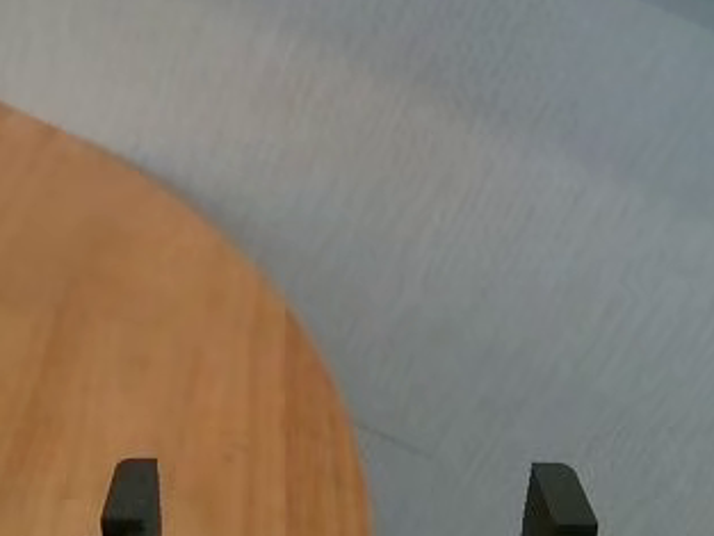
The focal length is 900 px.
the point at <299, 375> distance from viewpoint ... 44.6 cm
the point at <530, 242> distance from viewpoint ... 55.3 cm
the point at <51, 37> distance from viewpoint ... 55.5 cm
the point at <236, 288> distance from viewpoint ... 49.3 cm
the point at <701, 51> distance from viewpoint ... 49.0 cm
